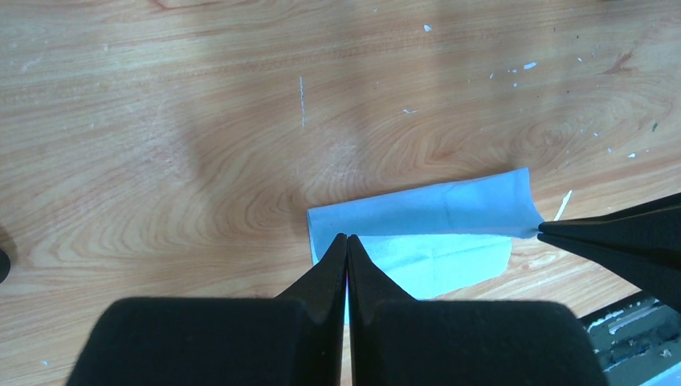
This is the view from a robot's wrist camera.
How far apart, point to point, are the cloth at column 434, row 217 and the point at column 337, row 27? (in cm)
=> 11.1 centimetres
How far apart, point to point, are the point at column 475, row 120 and the point at column 101, row 57? (in cm)
=> 17.5 centimetres
How far apart, point to point, are the point at column 26, row 346 and the point at column 47, row 190? (in cm)
=> 7.3 centimetres
How far apart, point to point, are the point at column 59, row 370 and the point at column 443, row 100? (in cm)
=> 22.5 centimetres
Camera-to-cloth at column 434, row 217 range? (in cm)
=> 19.7 centimetres
Need depth of the point at column 475, row 120 from the camera. (in cm)
=> 19.2 centimetres
Give me the depth of the point at column 101, row 57. (in cm)
=> 12.7 centimetres
quick check: the point at column 443, row 100 or the point at column 337, row 27 closer to cam?
=> The point at column 337, row 27
